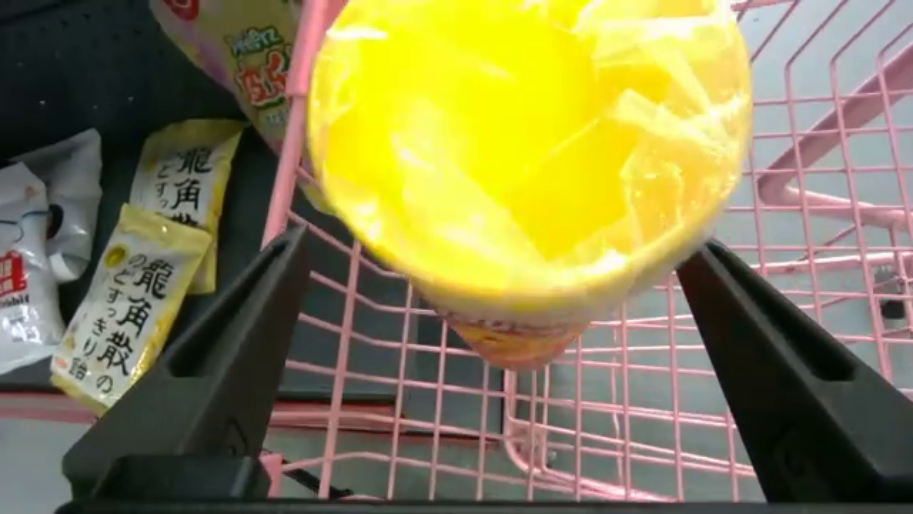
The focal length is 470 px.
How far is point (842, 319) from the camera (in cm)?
73.0
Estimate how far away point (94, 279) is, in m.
0.477
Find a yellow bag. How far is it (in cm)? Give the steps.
Position in the image: (119, 329)
Opposite edges: (84, 401), (169, 220)
Span in pixels = √((169 - 84)² + (401 - 220)²) = 200 px
Real span ≈ 18.4 cm
Depth = focal length × real span / span in pixels = 470 × 18.4 / 200 = 43.2 cm
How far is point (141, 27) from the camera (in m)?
0.390
